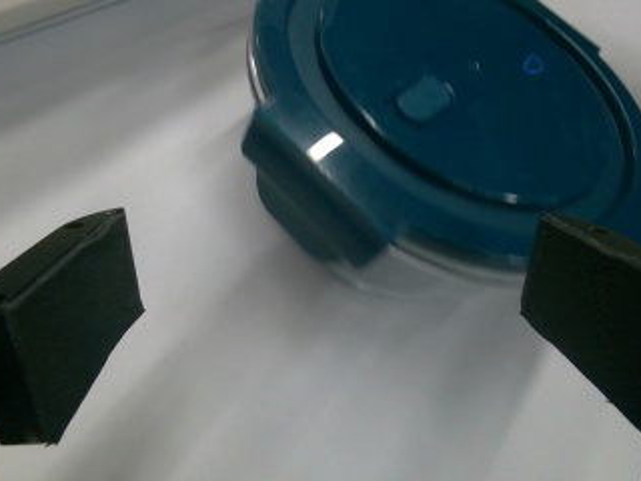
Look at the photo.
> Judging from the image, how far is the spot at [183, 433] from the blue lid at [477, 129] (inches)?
5.2 inches.
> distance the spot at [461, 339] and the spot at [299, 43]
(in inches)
5.0 inches.
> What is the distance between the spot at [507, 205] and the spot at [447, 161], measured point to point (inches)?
0.9 inches.
